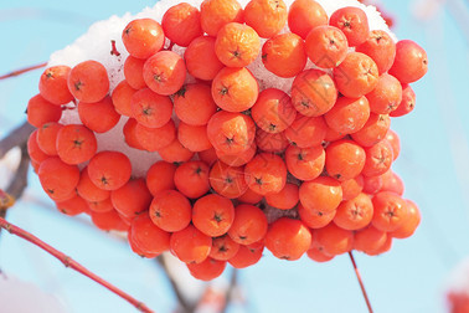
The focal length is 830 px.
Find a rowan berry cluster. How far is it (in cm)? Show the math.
Pixel: (236, 134)
Edge pixels: (31, 145), (411, 108)
Span in pixels = √((411 - 31)² + (145 - 108)²) = 382 px
Real span ≈ 8.0 cm
Distance from the camera = focal length · real span / span in pixels = 830 · 8.0 / 382 = 17.4 cm
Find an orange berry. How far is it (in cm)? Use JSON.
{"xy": [231, 132], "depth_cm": 16.4}
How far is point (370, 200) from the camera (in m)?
0.19
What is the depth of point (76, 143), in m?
0.18
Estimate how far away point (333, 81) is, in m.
0.17
